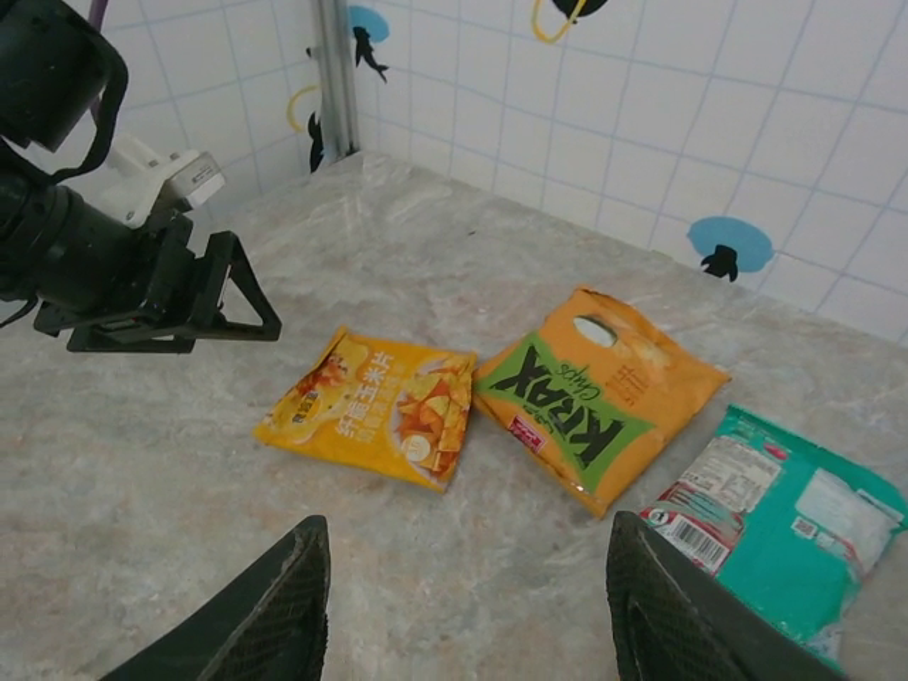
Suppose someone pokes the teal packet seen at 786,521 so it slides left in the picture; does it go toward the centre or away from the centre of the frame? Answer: toward the centre
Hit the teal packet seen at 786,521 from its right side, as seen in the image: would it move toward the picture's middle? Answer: yes
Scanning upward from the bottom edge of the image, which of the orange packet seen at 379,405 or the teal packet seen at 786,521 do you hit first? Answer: the teal packet
